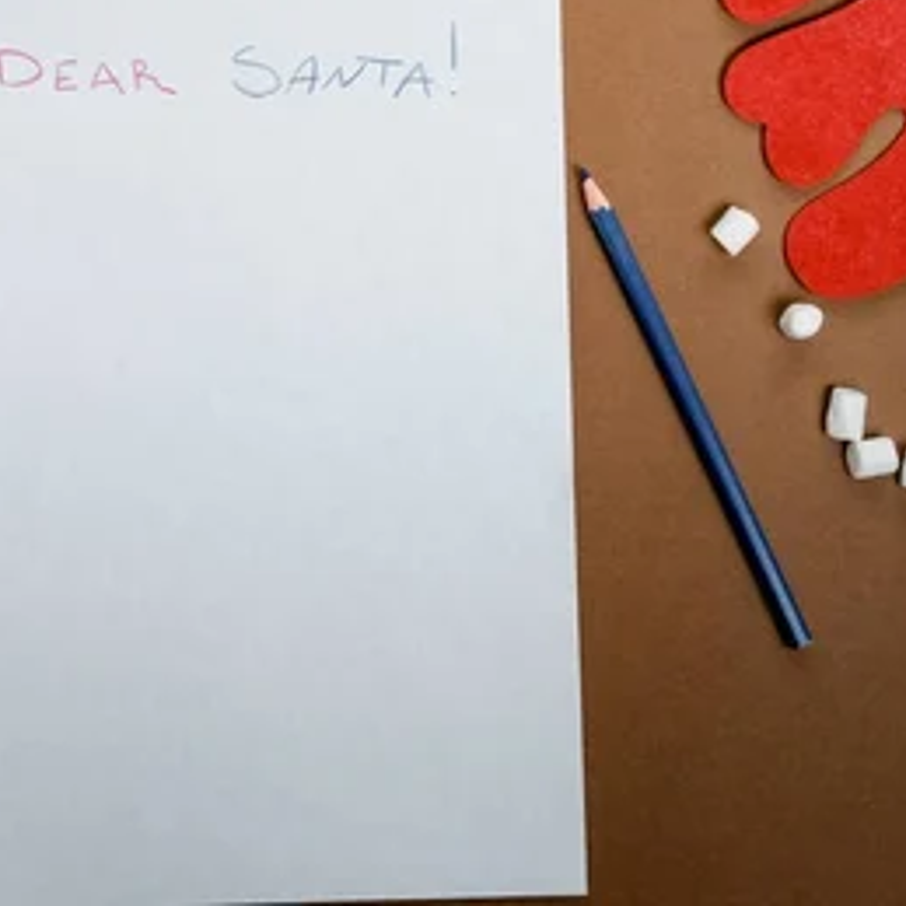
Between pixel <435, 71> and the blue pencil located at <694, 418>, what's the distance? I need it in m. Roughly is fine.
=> 0.14
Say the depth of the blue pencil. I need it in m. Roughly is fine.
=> 0.92
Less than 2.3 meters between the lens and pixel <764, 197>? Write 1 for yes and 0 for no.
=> 1
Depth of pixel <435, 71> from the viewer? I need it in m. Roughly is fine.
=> 0.93
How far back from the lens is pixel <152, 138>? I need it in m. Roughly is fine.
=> 0.92
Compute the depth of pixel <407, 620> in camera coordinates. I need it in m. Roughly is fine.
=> 0.92
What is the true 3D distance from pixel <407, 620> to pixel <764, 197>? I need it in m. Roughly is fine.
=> 0.17
